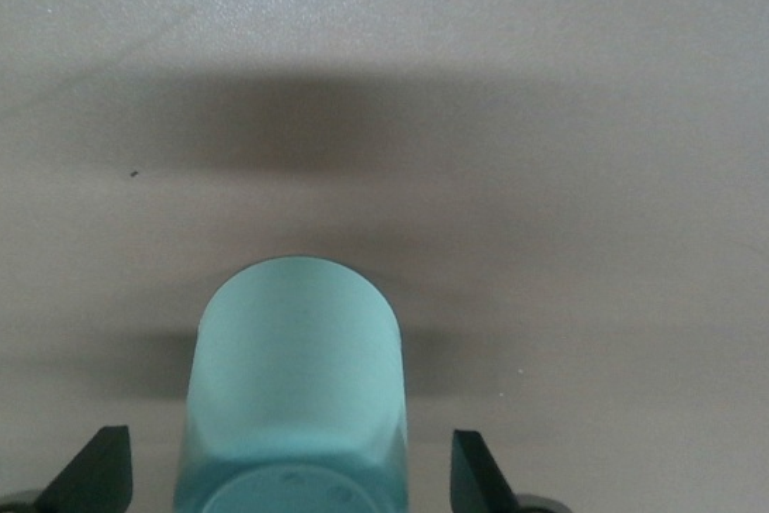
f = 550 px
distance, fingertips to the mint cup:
49 millimeters
